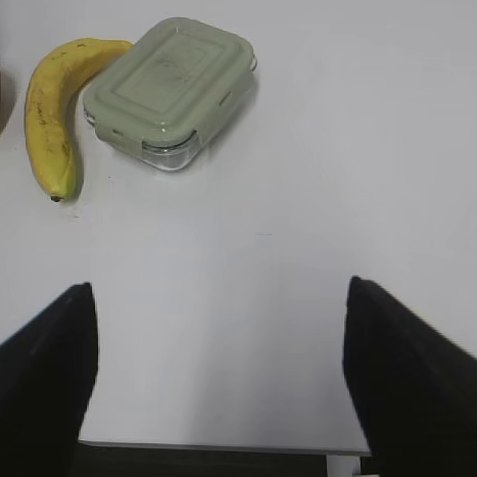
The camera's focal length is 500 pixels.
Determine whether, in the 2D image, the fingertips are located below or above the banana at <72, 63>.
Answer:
below
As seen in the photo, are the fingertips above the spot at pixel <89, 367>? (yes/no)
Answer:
yes
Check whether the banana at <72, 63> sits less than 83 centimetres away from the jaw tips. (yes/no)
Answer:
yes
